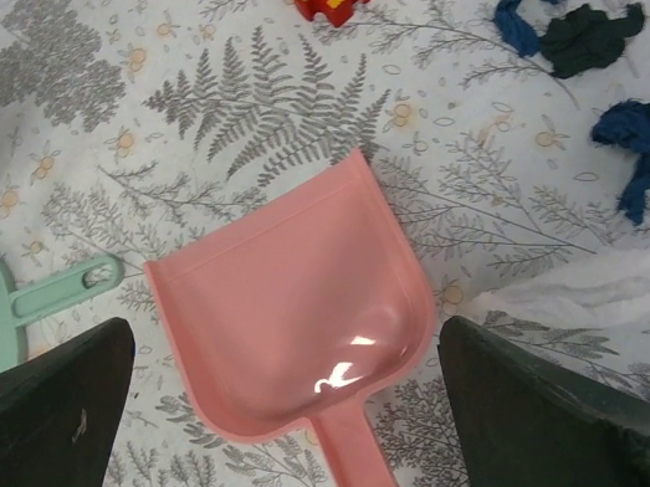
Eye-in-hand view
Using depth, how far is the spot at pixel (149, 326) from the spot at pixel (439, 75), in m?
0.227 metres or so.
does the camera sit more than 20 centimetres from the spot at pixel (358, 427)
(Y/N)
Y
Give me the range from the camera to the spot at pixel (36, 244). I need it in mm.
Close to 346 millimetres.
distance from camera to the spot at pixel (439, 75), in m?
Looks like 0.317 metres.
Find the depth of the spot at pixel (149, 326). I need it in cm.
Approximately 32.1 centimetres.
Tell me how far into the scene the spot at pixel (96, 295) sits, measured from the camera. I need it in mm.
322 millimetres.
